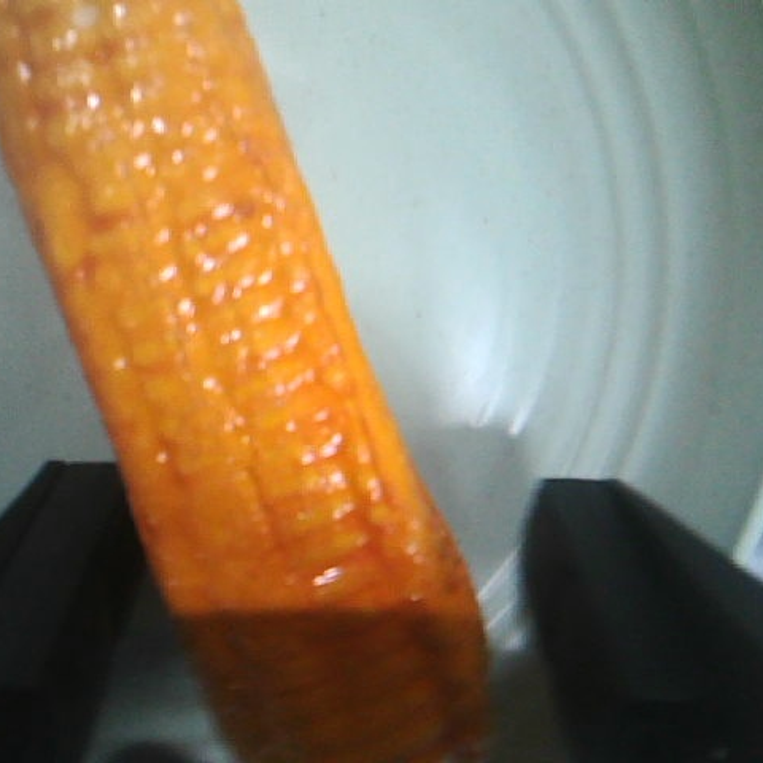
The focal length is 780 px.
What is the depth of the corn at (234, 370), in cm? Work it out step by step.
Physical size ~ 3.2 cm
Endpoints: (106, 422), (352, 323)
Size in pixels = sqrt((352 - 106)**2 + (422 - 323)**2) = 265 px
Distance from the camera = focal length * physical size / size in pixels = 780 * 3.2 / 265 = 9.4 cm
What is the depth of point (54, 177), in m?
0.089
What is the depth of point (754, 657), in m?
0.074
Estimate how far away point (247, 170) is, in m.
0.092
